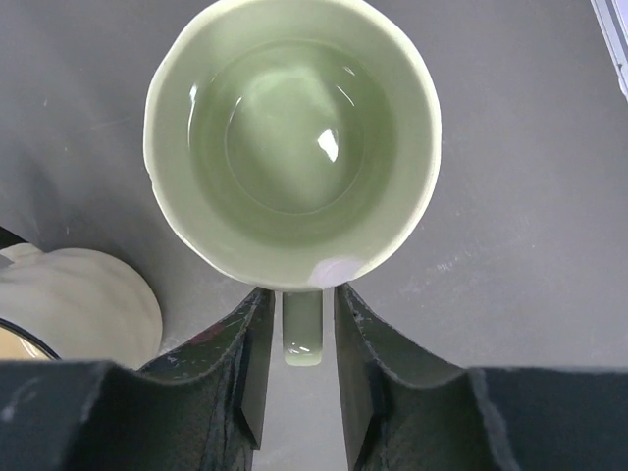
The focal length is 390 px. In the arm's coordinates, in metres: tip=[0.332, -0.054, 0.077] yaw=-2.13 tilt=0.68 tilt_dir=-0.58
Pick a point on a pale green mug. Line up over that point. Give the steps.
Pale green mug: pixel (293, 136)
Going straight down, the gripper lands at: (304, 290)
Error right in the image ≈ -0.005 m
Error up in the image ≈ 0.059 m
Image right, in the arm's axes = (cos(yaw), sin(yaw)) = (cos(-2.13), sin(-2.13)) = (-0.531, -0.848)
Image up, in the arm's axes = (-sin(yaw), cos(yaw)) = (0.848, -0.531)
Move = error right × image right + error up × image up = -0.005 × (-0.531, -0.848) + 0.059 × (0.848, -0.531) = (0.053, -0.027) m
New position = tip + move = (0.332, -0.054) + (0.053, -0.027) = (0.385, -0.081) m
Length of the move = √(0.053² + (-0.027)²) = 0.059 m
Lined up before moving (within 0.02 m)? 0.059 ≥ 0.02, so no
